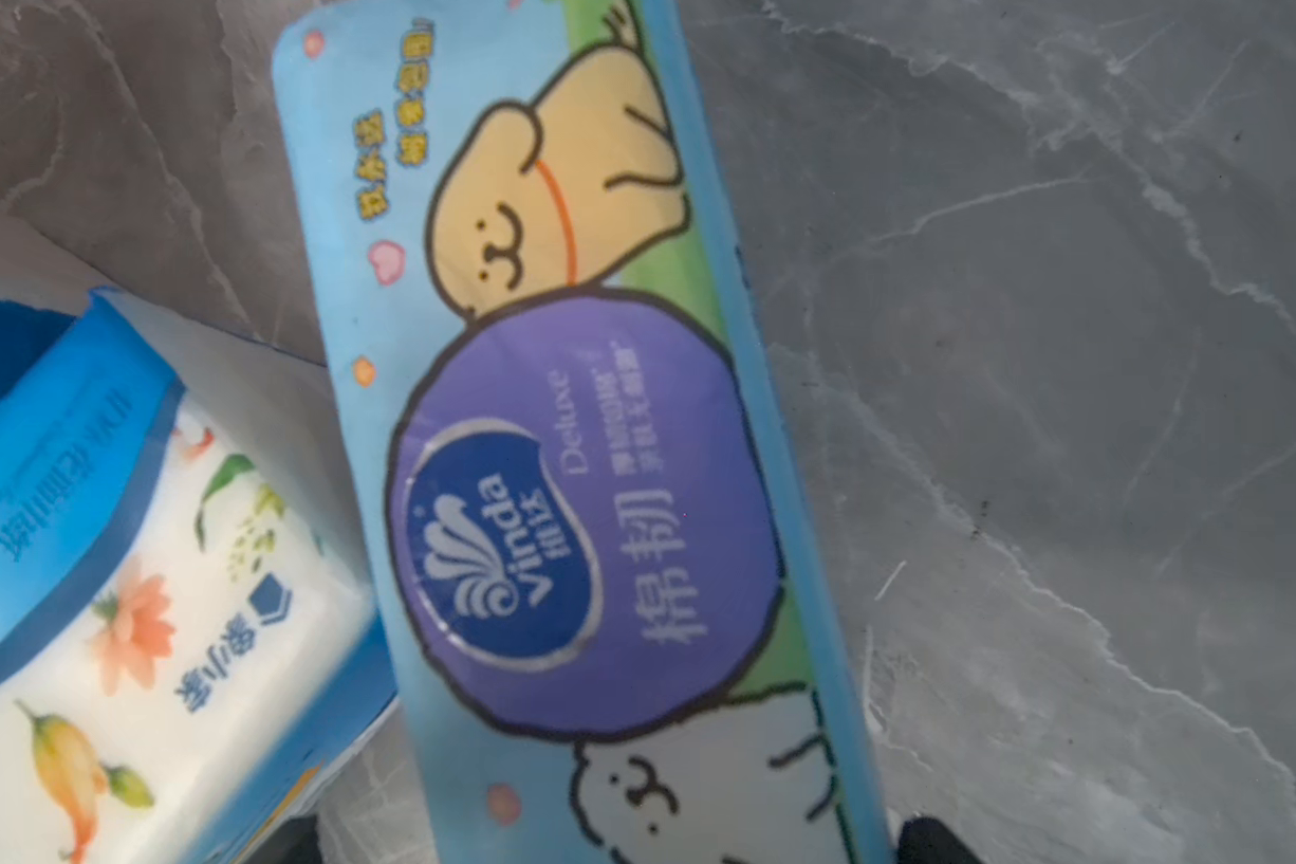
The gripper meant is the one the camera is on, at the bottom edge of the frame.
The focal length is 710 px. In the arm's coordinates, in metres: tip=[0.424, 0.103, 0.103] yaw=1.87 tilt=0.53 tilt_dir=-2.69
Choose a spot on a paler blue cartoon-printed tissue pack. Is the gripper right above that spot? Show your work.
Paler blue cartoon-printed tissue pack: at (606, 548)
Going straight down, the gripper lands at: (615, 859)
Gap right in the image ~ 0.000 m
Gap up in the image ~ 0.040 m
Image right, in the arm's axes = (cos(yaw), sin(yaw)) = (cos(1.87), sin(1.87)) = (-0.295, 0.956)
Image up, in the arm's axes = (-sin(yaw), cos(yaw)) = (-0.956, -0.295)
Move = gap right * image right + gap up * image up = 0.000 * (-0.295, 0.956) + 0.040 * (-0.956, -0.295) = (-0.038, -0.012) m
Target = tip + move = (0.424, 0.103) + (-0.038, -0.012) = (0.386, 0.091) m
Length of the move = sqrt((-0.038)**2 + (-0.012)**2) = 0.040 m
Lined up (within 0.02 m)? 0.040 >= 0.02, so no
